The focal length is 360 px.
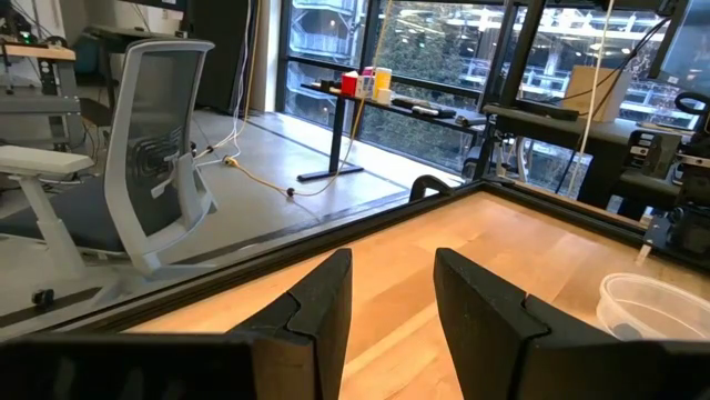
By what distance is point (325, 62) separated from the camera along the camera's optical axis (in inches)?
139.33

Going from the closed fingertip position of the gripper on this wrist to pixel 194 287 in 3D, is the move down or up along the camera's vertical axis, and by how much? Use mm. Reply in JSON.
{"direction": "down", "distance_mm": 61}

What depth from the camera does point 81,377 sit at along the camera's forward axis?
3.5 centimetres

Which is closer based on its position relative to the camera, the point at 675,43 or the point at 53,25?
the point at 675,43

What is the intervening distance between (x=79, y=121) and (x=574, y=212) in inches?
89.30

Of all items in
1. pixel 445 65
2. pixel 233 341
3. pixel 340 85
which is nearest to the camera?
pixel 233 341

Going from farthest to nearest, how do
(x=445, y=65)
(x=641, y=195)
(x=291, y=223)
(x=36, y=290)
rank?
(x=445, y=65), (x=291, y=223), (x=36, y=290), (x=641, y=195)

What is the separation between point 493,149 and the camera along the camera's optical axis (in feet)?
6.60

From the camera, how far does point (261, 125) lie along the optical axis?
3.69 metres

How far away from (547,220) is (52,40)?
2.31 metres

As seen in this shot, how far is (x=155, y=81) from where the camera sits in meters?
0.95

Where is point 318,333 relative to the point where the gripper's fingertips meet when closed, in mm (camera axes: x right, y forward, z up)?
(-17, -45, -4)

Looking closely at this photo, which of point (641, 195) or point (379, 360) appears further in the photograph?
point (641, 195)

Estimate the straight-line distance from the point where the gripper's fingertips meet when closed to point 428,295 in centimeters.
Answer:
32.3

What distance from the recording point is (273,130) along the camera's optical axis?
358.1 cm

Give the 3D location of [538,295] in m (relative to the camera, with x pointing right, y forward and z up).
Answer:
(0.226, 0.447, -0.114)

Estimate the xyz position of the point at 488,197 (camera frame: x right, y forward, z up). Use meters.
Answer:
(0.275, 0.758, 0.014)

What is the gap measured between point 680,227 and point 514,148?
2.03m

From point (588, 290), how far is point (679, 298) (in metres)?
0.15

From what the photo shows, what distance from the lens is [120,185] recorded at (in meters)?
0.94

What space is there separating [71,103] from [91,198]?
1092 millimetres

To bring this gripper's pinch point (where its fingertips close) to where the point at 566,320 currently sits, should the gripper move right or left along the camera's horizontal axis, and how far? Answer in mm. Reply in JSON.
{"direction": "right", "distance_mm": 27}

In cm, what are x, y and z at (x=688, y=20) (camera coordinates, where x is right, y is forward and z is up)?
(65.1, 70.5, 36.1)

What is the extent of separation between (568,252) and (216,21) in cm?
317.0

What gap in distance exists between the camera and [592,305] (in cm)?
44.4

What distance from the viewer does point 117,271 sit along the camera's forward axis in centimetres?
102.7

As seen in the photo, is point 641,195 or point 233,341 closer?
point 233,341
